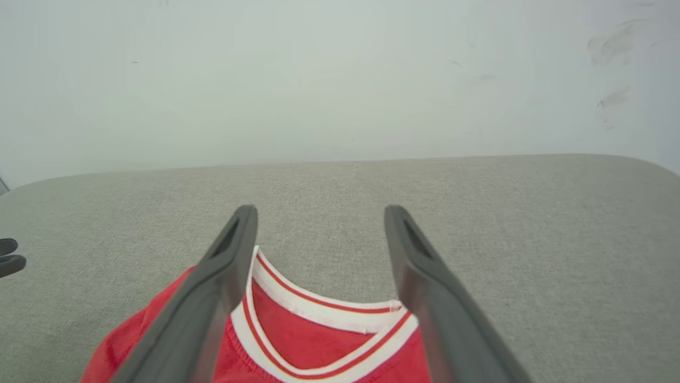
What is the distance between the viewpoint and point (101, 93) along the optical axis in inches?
25.25

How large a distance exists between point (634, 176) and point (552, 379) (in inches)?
12.78

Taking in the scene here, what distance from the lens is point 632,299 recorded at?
24.9 cm

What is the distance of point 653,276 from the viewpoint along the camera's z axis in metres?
0.27

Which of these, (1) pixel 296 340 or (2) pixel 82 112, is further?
(2) pixel 82 112

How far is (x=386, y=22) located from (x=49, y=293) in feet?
1.89

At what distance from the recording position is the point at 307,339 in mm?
234

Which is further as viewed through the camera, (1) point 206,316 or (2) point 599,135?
(2) point 599,135

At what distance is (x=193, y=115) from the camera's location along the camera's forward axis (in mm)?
645

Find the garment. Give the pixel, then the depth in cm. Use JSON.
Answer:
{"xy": [319, 351], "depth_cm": 22.5}

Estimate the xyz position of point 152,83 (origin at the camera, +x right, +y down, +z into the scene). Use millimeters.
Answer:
(-377, -218, 618)

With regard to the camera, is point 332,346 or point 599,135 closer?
point 332,346

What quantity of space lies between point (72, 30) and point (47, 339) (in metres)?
0.61

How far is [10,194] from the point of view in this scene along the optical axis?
1.744 feet

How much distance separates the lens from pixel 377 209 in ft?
1.18

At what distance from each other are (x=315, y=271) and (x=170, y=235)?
184mm

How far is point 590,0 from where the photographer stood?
0.48 metres

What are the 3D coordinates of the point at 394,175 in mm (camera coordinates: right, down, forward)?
(71, -22, 431)
